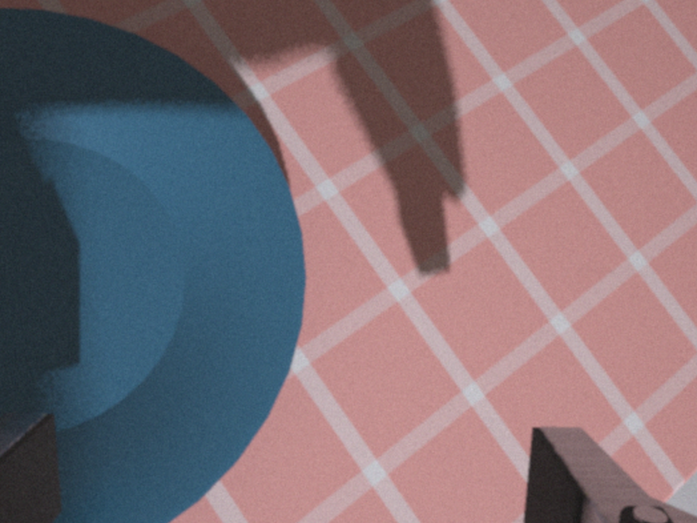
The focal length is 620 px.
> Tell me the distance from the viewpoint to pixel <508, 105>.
221 millimetres
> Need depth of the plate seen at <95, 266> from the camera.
171 millimetres
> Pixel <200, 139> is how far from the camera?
178 millimetres
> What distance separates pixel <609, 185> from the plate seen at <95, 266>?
173 millimetres
